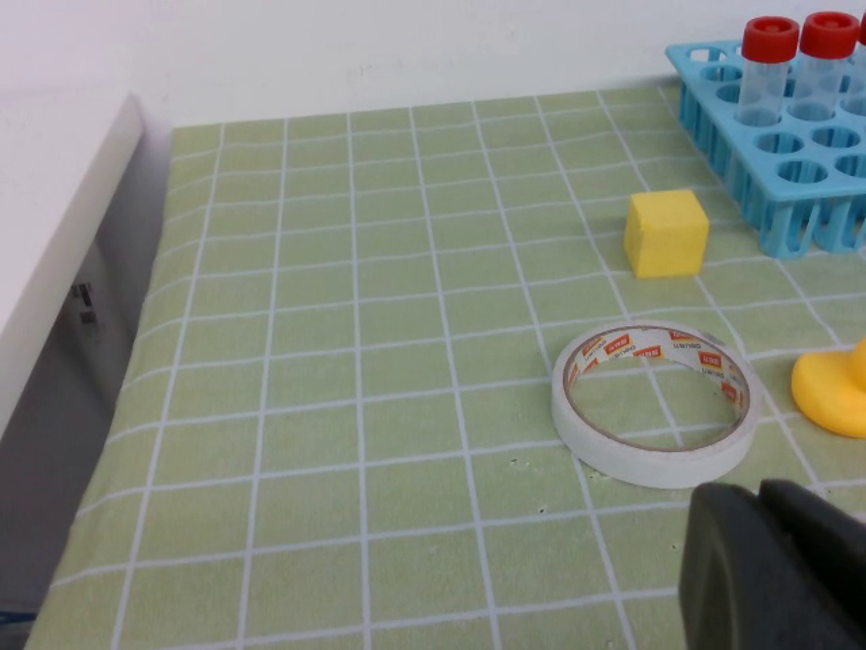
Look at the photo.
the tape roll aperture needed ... 0.090 metres
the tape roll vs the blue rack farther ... The blue rack
